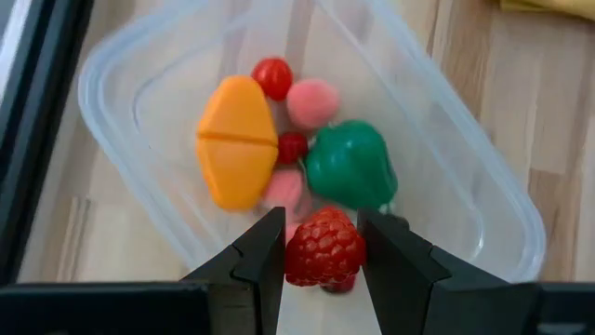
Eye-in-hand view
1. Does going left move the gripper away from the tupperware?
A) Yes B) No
B
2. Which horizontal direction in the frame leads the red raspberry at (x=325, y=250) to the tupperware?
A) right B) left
B
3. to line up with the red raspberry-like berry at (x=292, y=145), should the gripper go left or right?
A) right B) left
B
